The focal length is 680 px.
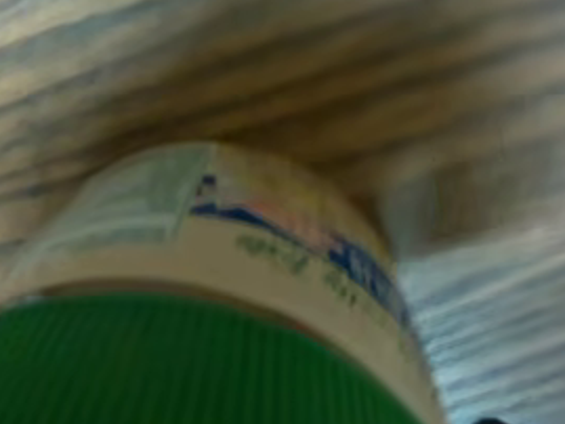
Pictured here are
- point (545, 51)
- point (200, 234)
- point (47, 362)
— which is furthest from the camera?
point (545, 51)

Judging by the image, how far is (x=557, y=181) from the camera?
122 millimetres

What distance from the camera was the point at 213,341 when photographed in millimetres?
65

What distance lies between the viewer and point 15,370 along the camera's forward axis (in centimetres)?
5.9

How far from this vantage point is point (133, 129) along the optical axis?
0.119 m

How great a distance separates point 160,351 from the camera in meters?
0.062

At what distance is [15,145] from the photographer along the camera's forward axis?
0.393 feet

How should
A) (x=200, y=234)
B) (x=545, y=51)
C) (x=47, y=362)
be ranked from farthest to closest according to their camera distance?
(x=545, y=51) → (x=200, y=234) → (x=47, y=362)

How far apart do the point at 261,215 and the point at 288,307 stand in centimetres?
1.9

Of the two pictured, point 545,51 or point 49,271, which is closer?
point 49,271

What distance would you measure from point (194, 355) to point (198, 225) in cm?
2.3

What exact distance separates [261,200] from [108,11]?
4.5 centimetres

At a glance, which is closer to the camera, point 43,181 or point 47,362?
point 47,362

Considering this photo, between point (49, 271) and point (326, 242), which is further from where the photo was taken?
point (326, 242)

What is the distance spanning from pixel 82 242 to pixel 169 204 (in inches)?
0.52

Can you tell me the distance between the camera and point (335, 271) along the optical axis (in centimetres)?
8.9

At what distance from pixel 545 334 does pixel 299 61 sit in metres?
0.066

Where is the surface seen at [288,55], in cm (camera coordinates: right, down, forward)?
(0.1, -2.6, 11.5)

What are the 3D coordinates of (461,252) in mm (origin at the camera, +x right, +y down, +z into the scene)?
(30, 7, 126)

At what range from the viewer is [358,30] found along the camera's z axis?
11.3cm

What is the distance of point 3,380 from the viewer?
0.058 metres

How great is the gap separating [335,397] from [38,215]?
0.079 meters

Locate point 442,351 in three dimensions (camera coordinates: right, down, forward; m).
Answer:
(0.029, 0.026, 0.133)
